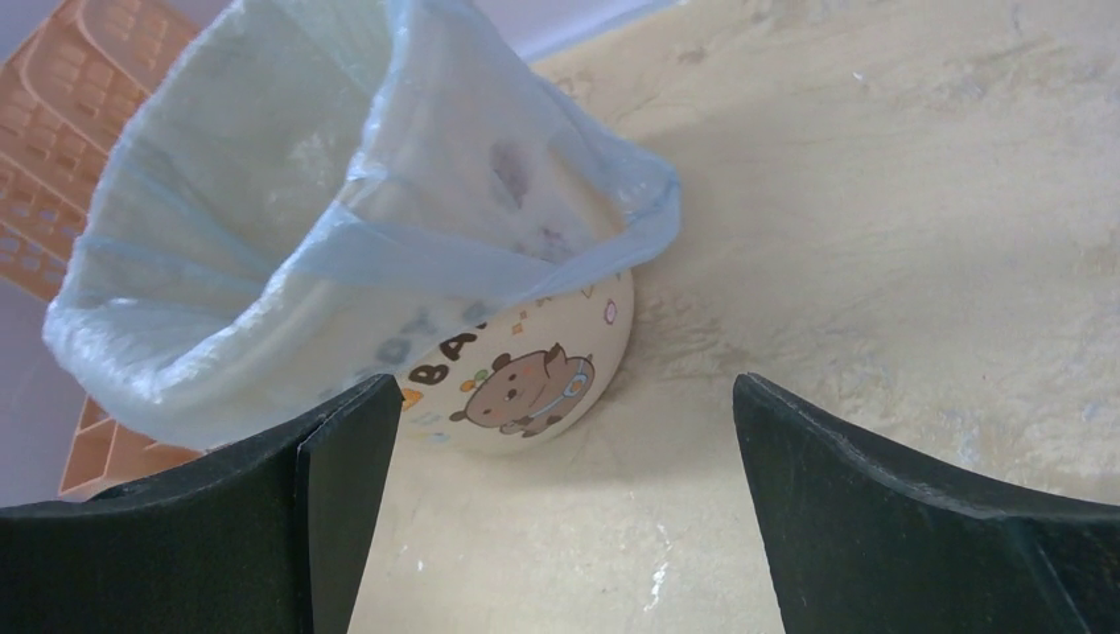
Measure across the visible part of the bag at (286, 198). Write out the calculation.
True span ~ 27.1 cm
Edge pixels: (51, 303), (547, 83)
Apparent span = sqrt((547 - 51)**2 + (303 - 83)**2) = 543 px
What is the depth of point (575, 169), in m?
0.295
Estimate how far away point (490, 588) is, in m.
0.390
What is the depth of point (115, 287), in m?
0.298
